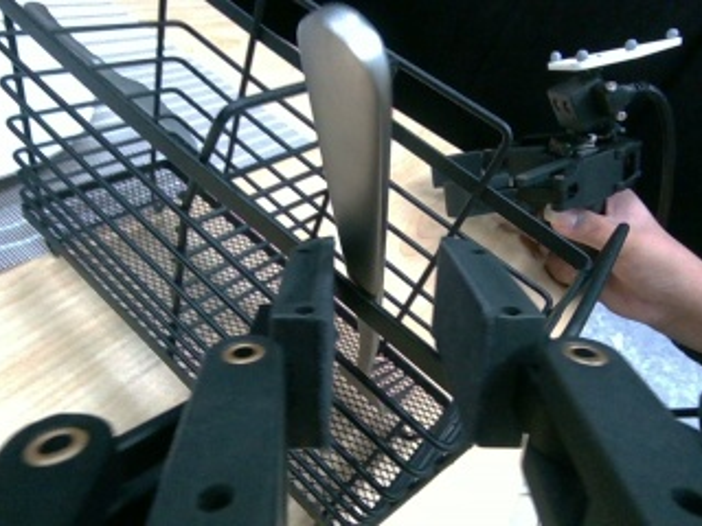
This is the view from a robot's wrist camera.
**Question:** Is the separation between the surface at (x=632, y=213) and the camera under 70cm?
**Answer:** Yes.

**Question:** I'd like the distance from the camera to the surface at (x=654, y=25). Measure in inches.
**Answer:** Around 36.5in.

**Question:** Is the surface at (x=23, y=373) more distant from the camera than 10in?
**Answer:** No.

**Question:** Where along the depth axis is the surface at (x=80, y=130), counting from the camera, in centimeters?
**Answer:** Around 28.4cm.

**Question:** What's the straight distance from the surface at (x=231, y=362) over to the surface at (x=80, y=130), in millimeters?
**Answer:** Around 279mm.

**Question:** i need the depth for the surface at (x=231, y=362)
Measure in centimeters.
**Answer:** Around 6.8cm.

